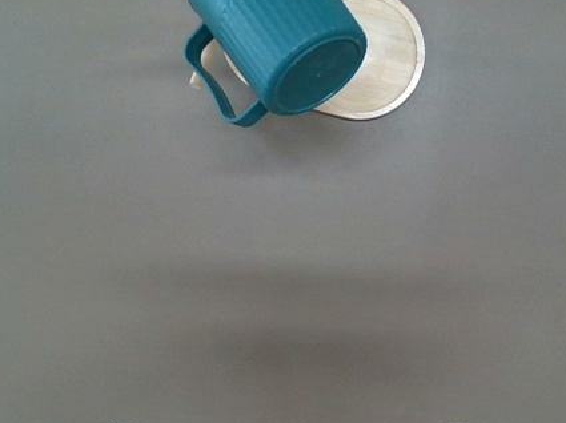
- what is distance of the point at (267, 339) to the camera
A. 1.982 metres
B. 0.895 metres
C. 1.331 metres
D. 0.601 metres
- D
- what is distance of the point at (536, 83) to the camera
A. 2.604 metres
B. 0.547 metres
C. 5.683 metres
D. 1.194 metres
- B
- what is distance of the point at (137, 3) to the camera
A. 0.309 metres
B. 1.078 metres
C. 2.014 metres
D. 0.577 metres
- D
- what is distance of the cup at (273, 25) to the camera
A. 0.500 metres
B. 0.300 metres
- B
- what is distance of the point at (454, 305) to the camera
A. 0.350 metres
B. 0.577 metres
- B
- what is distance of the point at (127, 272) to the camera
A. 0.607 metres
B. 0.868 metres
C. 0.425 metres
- A
